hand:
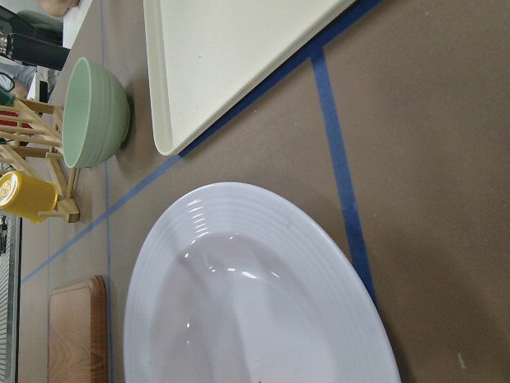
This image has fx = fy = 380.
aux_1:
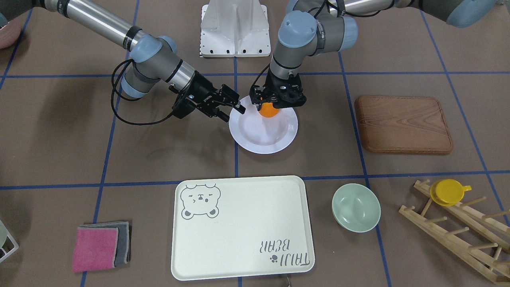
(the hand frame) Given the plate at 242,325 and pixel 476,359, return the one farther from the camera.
The plate at 242,325
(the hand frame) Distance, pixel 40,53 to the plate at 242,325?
113.6 centimeters
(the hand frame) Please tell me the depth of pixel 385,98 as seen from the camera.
18.9 centimeters
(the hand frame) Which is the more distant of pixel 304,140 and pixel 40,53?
Pixel 40,53
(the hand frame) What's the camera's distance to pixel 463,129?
15.8 centimeters
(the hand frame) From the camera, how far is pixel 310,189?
22.5 centimeters
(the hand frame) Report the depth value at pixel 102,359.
48.2 centimeters
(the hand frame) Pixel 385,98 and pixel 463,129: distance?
4.3 centimeters
